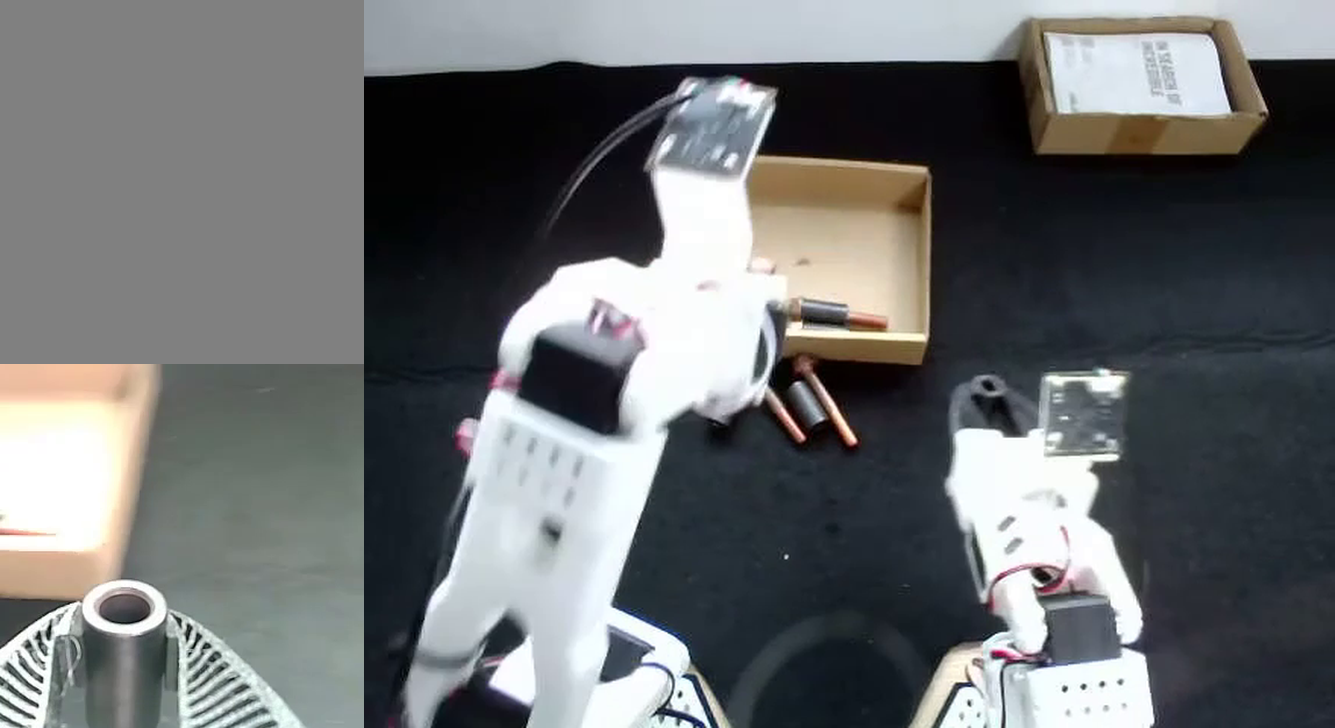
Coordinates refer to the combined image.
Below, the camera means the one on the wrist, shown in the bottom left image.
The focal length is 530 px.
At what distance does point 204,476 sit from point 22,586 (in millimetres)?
115

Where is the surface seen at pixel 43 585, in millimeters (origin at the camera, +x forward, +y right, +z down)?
(226, -60, 17)

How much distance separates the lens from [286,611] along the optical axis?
236mm

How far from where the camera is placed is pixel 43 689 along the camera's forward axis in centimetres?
9.5

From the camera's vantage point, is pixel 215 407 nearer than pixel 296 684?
No

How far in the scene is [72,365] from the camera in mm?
304

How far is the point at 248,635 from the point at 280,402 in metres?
0.155

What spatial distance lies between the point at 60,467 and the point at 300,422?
0.138 m

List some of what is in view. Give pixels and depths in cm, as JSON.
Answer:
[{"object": "black sleeve", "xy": [122, 657], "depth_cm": 11.3}]

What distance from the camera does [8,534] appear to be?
0.247 meters

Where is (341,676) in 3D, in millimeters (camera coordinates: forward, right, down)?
(217, 63, 51)

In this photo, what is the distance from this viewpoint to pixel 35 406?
0.322m

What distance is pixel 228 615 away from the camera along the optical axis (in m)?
0.236

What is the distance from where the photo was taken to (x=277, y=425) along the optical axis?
0.307 m

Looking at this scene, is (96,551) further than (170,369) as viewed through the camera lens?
No

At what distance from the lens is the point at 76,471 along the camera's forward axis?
0.287m

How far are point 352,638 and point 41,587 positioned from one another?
133mm

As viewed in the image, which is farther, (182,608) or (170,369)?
(170,369)
